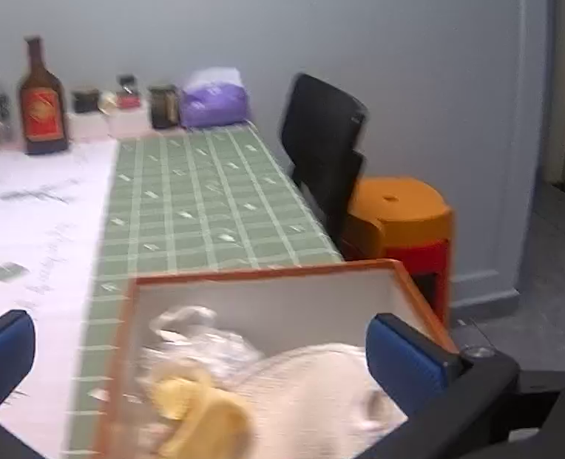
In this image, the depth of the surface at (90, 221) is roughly 76.8cm.
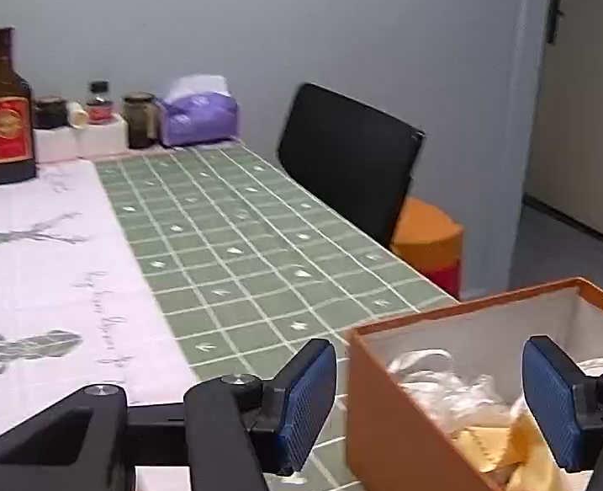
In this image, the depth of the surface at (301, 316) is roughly 62.9cm.
